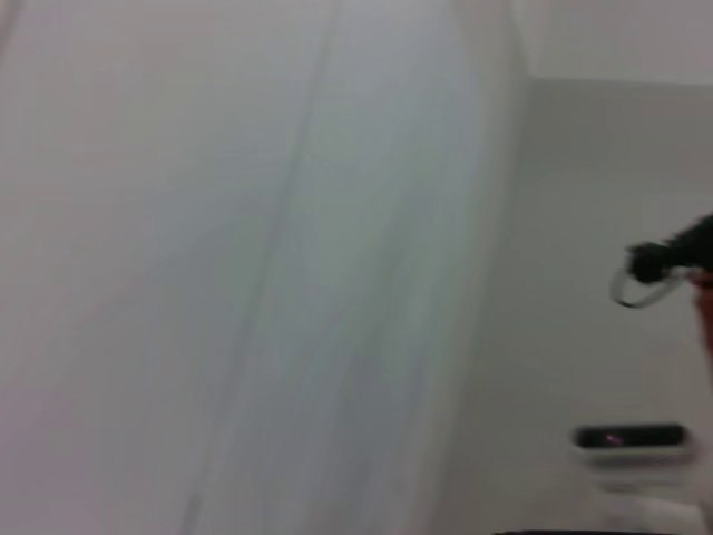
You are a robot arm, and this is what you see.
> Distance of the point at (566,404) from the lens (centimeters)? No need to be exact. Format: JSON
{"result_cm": 162}
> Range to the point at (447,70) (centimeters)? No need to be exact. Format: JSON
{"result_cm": 113}
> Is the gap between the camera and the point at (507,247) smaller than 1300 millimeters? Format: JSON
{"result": false}
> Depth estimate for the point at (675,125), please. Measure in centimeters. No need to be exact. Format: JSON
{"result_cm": 170}
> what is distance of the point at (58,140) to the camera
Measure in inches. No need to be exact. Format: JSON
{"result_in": 18}
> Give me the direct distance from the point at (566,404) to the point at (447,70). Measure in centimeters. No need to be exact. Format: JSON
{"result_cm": 89}
